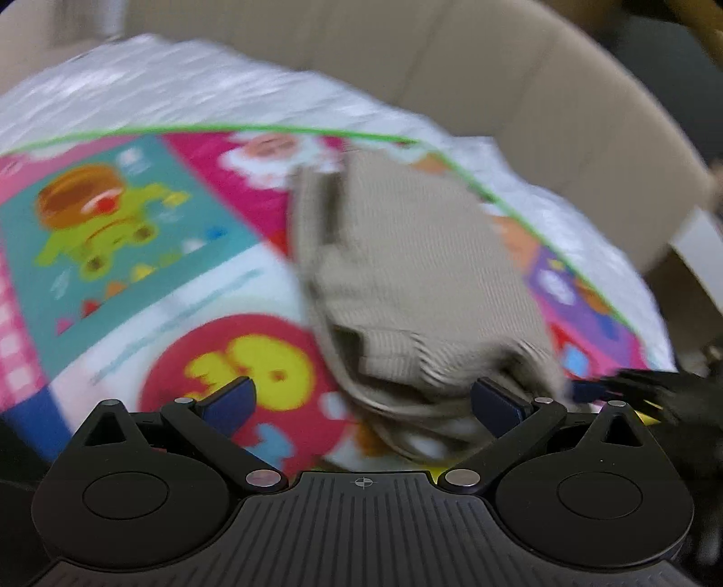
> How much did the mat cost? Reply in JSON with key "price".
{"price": "can't tell from the photo"}
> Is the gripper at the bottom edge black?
Yes, the gripper at the bottom edge is black.
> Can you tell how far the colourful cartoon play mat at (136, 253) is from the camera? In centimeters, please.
Approximately 20 centimeters.
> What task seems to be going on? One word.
Folding
